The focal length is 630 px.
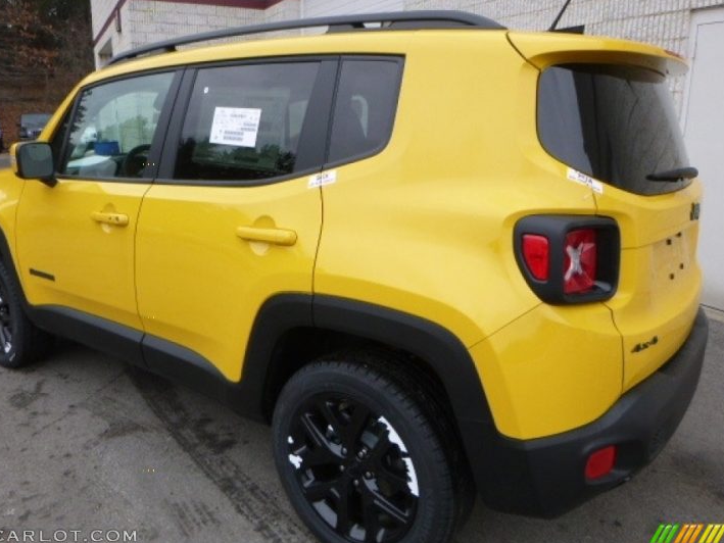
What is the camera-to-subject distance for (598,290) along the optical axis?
1825 millimetres

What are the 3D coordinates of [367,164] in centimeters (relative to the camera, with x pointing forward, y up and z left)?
(206, 35, -2)

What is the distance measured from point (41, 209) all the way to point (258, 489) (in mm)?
1842

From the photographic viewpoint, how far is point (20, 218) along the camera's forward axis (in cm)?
342

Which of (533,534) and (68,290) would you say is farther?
(68,290)

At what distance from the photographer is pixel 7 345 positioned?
3.86 m

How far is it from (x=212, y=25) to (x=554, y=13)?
8730 millimetres

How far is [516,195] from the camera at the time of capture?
1.78 meters

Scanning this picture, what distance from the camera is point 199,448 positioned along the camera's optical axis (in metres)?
3.04

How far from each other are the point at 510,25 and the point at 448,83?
17.5 ft

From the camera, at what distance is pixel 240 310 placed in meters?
2.35

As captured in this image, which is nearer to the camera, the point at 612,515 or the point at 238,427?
the point at 612,515

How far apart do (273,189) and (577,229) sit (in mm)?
1062

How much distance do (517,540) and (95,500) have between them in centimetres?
172

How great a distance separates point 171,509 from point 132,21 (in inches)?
469

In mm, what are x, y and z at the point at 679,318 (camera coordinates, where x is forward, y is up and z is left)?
(2166, -160, -1072)

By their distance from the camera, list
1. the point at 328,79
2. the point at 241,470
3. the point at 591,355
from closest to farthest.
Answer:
the point at 591,355
the point at 328,79
the point at 241,470

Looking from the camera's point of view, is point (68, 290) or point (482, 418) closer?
point (482, 418)

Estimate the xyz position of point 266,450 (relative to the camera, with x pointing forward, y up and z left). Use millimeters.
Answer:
(3026, -857, 460)

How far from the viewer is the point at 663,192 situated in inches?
81.3

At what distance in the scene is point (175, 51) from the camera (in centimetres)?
289

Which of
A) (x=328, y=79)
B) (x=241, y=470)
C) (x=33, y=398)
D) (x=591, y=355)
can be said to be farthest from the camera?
(x=33, y=398)

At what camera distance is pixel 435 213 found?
188 centimetres
